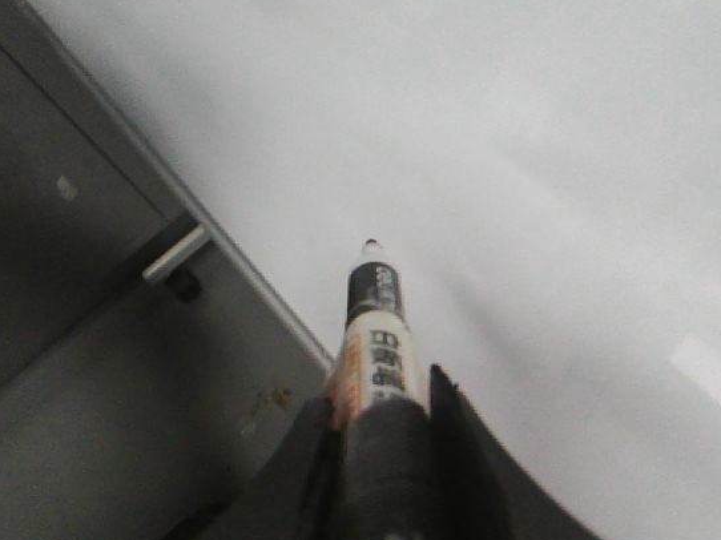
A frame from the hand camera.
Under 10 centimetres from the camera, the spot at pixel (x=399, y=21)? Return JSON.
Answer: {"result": false}
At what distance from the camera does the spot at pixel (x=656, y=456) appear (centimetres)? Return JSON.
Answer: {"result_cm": 27.0}
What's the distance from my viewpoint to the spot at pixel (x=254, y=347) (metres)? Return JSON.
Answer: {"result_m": 1.197}
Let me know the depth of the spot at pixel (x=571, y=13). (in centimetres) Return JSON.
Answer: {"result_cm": 23.8}
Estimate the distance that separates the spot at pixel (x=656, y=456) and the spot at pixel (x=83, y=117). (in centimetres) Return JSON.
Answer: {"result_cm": 86.9}
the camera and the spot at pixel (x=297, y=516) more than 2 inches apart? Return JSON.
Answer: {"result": true}
